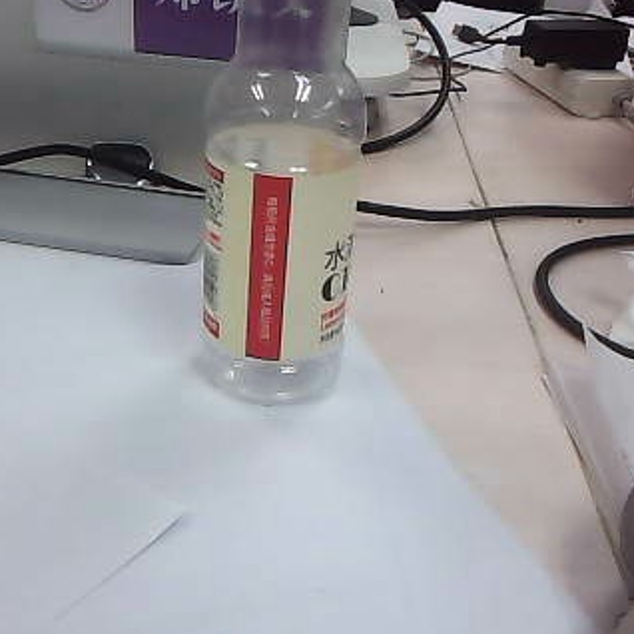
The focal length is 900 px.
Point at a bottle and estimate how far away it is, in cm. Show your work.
Location: (288, 104)
Edges: (208, 142), (359, 148)
Size in the image = √((359 - 208)² + (148 - 142)²) = 151 px
Actual size ≈ 5.9 cm
Depth = focal length × actual size / size in the image = 900 × 5.9 / 151 = 35.2 cm
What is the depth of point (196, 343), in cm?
43.1
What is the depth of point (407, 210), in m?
0.568
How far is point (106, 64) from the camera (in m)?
0.564
